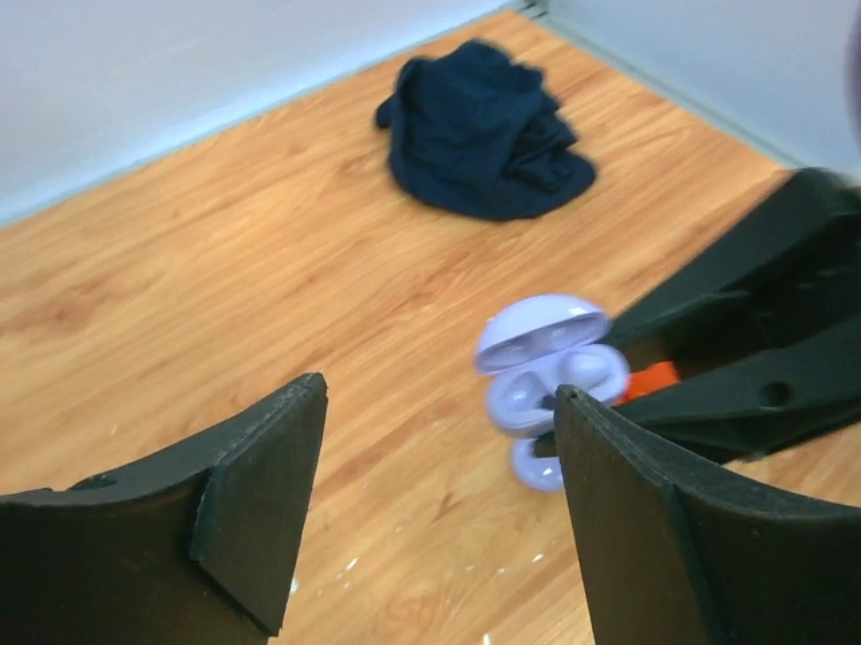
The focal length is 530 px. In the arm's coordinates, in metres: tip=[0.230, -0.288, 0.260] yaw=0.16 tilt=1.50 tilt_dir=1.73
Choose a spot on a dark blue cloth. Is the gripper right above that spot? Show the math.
Dark blue cloth: pixel (482, 141)
Going straight down, the gripper lands at: (445, 571)
Error right in the image ~ 0.029 m
Error up in the image ~ 0.352 m
Image right, in the arm's axes = (cos(yaw), sin(yaw)) = (cos(0.16), sin(0.16)) = (0.987, 0.159)
Image up, in the arm's axes = (-sin(yaw), cos(yaw)) = (-0.159, 0.987)
Move = error right * image right + error up * image up = 0.029 * (0.987, 0.159) + 0.352 * (-0.159, 0.987) = (-0.027, 0.352) m
Target = tip + move = (0.230, -0.288) + (-0.027, 0.352) = (0.203, 0.064) m
Length of the move = sqrt((-0.027)**2 + 0.352**2) = 0.353 m
Lined up (within 0.02 m)? 0.353 >= 0.02, so no
